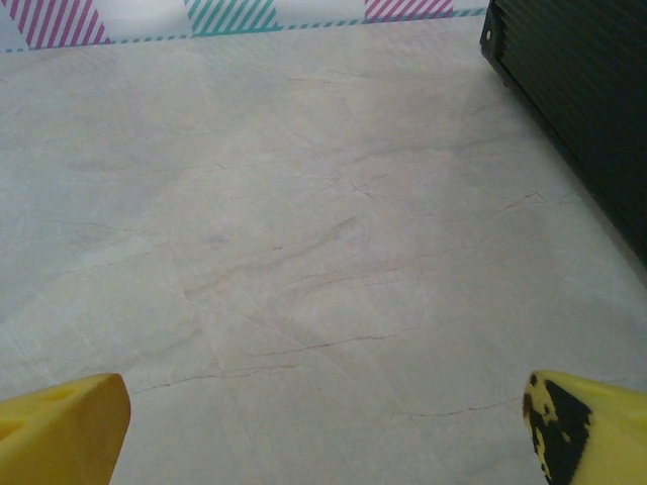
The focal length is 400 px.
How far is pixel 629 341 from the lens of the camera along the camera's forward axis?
16.2cm

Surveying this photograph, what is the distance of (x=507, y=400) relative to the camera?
0.493ft

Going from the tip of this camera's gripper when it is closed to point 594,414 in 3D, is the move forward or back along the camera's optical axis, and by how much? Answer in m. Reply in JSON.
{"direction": "back", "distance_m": 0.022}

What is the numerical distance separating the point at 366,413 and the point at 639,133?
0.159m

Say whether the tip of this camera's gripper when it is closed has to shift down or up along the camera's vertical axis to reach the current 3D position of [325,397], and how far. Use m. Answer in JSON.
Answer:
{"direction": "down", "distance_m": 0.025}

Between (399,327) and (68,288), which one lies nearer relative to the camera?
(399,327)

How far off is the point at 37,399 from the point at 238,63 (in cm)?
31.9

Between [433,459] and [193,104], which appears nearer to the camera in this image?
[433,459]

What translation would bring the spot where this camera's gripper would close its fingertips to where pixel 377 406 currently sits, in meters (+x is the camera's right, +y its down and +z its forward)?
(0.021, 0.028, 0.060)

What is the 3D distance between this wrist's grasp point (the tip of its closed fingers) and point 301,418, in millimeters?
67

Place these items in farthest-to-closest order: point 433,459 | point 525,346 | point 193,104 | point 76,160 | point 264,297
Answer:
1. point 193,104
2. point 76,160
3. point 264,297
4. point 525,346
5. point 433,459

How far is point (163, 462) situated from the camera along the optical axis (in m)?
0.145

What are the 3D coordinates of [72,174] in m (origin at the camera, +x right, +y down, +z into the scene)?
(-0.161, -0.046, 0.257)

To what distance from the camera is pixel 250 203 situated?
22.8 centimetres

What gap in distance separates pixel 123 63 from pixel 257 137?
0.601 feet

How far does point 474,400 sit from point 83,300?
18.3cm

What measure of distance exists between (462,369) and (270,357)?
0.079m

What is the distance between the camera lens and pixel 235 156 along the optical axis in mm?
257

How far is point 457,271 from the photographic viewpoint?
0.189 meters

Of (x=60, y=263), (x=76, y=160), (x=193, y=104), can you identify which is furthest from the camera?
(x=193, y=104)

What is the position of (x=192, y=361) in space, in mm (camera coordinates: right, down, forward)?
(-54, 50, 170)

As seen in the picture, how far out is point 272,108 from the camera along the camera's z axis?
0.947 feet

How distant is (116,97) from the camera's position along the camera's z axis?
316 mm

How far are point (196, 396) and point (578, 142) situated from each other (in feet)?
0.716

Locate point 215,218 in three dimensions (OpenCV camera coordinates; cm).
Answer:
(-5.8, -1.4, 22.2)

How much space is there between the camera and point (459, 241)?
0.200 m
